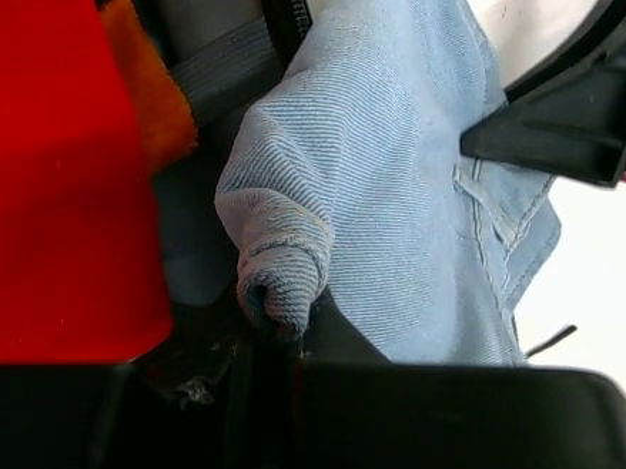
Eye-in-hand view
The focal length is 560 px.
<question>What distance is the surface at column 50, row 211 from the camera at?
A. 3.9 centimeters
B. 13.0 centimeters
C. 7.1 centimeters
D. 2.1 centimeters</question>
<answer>B. 13.0 centimeters</answer>
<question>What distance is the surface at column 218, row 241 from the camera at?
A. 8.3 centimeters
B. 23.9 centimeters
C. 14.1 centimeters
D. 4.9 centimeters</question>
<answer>B. 23.9 centimeters</answer>
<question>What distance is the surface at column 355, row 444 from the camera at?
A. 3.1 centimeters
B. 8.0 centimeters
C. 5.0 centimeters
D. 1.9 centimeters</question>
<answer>A. 3.1 centimeters</answer>
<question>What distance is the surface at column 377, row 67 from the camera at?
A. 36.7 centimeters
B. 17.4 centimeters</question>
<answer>B. 17.4 centimeters</answer>
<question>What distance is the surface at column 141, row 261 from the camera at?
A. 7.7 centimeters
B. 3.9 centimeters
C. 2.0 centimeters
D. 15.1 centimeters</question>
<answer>D. 15.1 centimeters</answer>
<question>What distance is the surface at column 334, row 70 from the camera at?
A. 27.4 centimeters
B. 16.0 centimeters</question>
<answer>B. 16.0 centimeters</answer>
